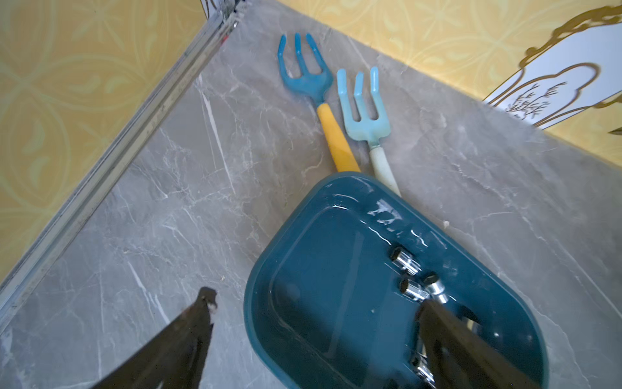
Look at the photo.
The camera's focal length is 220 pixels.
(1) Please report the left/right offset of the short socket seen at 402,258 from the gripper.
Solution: 10.0 centimeters right
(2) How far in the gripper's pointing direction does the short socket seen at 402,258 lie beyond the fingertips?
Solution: 11.9 centimeters
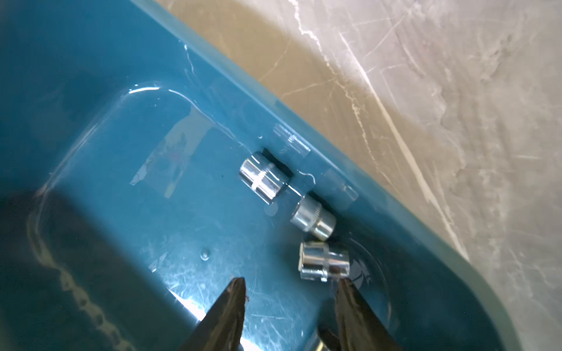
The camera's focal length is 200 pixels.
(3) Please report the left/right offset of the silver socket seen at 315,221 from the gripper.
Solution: 1.6 centimeters right
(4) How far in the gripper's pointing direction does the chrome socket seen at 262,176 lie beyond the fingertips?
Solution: 3.6 centimeters
